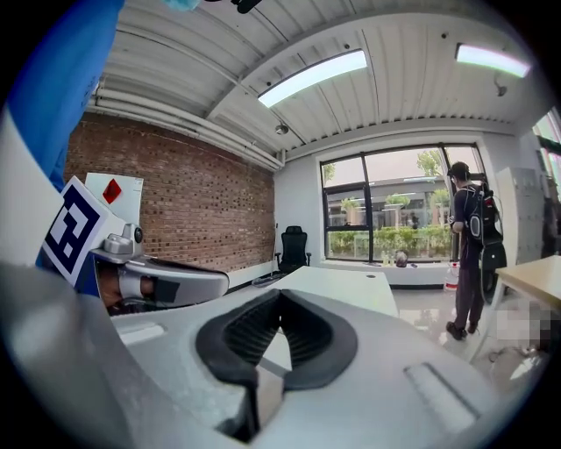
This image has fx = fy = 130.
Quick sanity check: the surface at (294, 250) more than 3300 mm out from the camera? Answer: no
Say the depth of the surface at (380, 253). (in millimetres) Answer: 2113 mm
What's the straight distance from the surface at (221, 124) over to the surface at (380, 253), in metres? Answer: 3.658 m
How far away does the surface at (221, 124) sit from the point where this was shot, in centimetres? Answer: 182.6 cm
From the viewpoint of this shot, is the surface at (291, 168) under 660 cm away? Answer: yes
